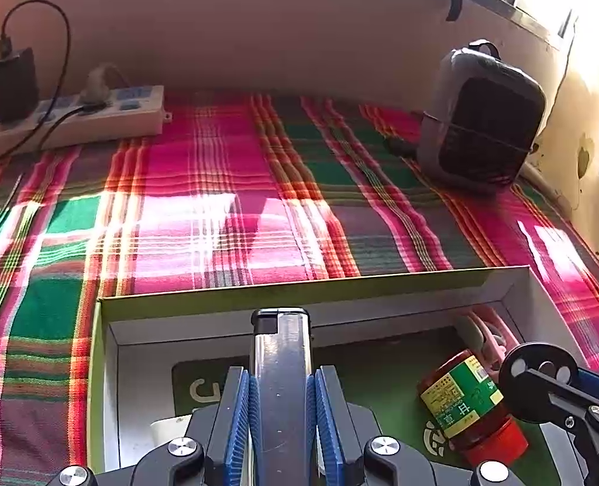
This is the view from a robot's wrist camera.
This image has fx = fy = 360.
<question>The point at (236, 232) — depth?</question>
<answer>I'd say 22.1 centimetres.</answer>
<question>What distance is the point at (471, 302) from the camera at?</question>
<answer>Close to 20.3 centimetres.</answer>
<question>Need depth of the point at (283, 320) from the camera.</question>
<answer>Estimated at 13.3 centimetres.</answer>
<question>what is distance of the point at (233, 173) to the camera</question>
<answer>It's 27.2 centimetres away.</answer>
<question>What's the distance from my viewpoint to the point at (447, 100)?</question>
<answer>About 28.4 centimetres.</answer>
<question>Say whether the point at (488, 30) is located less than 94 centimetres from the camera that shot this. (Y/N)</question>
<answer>Y.</answer>
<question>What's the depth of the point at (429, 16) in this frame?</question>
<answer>The depth is 38.4 centimetres.</answer>
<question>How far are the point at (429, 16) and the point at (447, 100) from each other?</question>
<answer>Roughly 20.3 centimetres in a straight line.</answer>
